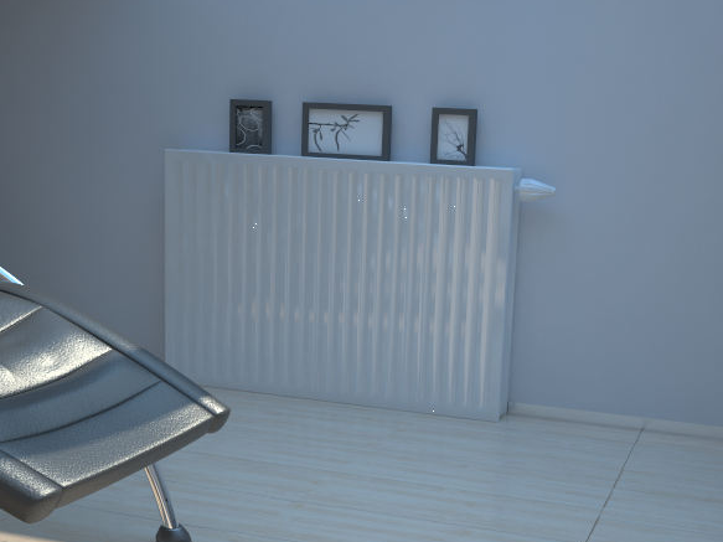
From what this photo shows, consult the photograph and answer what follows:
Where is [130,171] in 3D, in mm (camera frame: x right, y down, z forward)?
(-808, -345, 3974)

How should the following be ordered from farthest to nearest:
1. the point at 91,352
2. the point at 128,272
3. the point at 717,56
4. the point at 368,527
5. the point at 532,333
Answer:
1. the point at 128,272
2. the point at 532,333
3. the point at 717,56
4. the point at 368,527
5. the point at 91,352

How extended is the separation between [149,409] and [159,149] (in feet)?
6.58

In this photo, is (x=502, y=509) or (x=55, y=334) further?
(x=502, y=509)

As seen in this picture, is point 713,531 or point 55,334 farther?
point 713,531

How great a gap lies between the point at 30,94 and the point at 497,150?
1.74 metres

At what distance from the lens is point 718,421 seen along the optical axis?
10.9 feet

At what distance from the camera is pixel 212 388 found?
379cm

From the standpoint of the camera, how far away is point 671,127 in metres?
3.29

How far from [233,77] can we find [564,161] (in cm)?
116

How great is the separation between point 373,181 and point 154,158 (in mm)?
875

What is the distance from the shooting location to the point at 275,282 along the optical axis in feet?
12.1

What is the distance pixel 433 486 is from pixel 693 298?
42.9 inches

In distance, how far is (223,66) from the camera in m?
3.80

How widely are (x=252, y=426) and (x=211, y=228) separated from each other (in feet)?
2.47

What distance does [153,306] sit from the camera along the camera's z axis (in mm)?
4003

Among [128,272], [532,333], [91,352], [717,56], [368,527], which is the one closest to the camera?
[91,352]

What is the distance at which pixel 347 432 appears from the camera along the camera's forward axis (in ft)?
10.8

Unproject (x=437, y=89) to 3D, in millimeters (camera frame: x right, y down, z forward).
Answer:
(243, -574, 3542)

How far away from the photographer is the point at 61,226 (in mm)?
4102

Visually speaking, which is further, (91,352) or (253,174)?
(253,174)

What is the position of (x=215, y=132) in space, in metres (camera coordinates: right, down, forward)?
(-0.50, -0.47, 3.84)

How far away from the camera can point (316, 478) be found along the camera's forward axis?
285 centimetres
